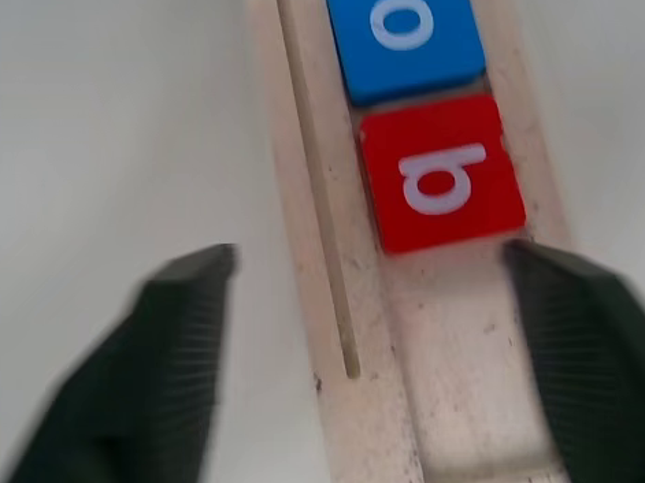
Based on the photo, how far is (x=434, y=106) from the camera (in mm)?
113

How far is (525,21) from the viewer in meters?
0.132

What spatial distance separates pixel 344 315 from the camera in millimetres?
114

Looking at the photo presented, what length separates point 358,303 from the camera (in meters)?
0.114

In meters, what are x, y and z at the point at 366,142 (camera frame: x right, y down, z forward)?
(0.009, -0.021, 0.113)

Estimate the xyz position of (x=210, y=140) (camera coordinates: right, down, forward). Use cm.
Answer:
(-2.7, -2.5, 13.3)

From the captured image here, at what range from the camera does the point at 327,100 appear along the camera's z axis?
119mm

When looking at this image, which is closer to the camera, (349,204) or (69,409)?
(69,409)

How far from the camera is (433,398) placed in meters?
0.114

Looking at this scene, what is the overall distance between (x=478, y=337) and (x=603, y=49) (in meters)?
0.078

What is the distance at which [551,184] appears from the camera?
4.56 inches

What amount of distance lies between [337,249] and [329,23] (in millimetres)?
52

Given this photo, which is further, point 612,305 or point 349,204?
point 349,204

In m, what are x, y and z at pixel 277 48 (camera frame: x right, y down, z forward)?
(-0.010, -0.044, 0.122)

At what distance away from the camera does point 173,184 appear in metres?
0.132

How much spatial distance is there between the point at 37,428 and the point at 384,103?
3.47 inches

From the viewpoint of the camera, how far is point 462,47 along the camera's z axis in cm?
11.5

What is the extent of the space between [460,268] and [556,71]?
0.057 metres

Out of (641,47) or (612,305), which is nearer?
(612,305)

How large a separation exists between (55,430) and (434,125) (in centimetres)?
8.6
